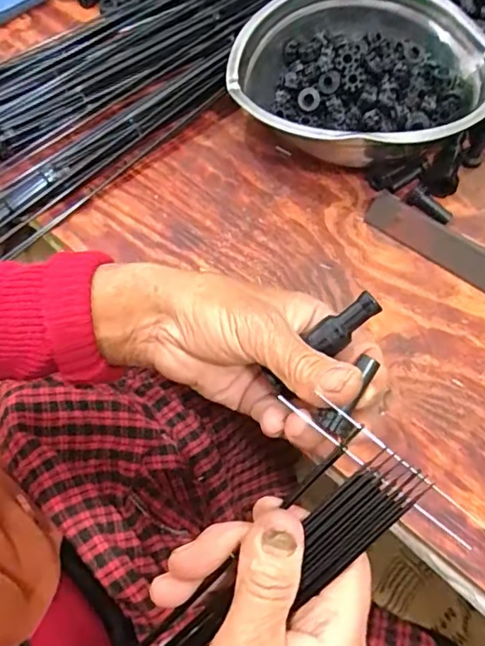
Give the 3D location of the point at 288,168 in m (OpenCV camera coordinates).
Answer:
(0.039, -0.132, 0.459)

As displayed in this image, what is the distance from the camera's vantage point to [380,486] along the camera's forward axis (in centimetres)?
22.7

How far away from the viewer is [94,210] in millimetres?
445

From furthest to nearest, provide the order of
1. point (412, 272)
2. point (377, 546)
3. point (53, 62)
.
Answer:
1. point (377, 546)
2. point (53, 62)
3. point (412, 272)

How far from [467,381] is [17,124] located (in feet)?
1.380

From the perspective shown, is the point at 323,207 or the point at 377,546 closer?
the point at 323,207

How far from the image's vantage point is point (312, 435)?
0.250 m

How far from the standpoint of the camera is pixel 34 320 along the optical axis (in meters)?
0.293

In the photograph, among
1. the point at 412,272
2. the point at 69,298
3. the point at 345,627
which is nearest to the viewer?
the point at 345,627

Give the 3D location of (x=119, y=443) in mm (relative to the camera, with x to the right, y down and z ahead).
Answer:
(-110, 109, 487)

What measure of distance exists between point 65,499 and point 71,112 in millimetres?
332

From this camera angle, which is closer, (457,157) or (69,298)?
(69,298)

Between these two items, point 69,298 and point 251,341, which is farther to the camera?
point 69,298

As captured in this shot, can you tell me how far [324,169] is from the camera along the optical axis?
45.9 centimetres

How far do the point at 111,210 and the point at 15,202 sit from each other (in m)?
0.076

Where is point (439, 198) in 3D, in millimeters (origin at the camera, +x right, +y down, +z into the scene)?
(161, -102, 441)

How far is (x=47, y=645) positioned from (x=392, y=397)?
0.271m

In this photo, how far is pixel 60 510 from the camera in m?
0.443

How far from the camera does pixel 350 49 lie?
45.6 cm

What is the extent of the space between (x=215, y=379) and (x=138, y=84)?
0.321 metres

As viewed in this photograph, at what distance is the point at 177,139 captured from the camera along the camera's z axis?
47.2 centimetres

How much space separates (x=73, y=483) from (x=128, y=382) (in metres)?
0.134

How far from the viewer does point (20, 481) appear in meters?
0.470
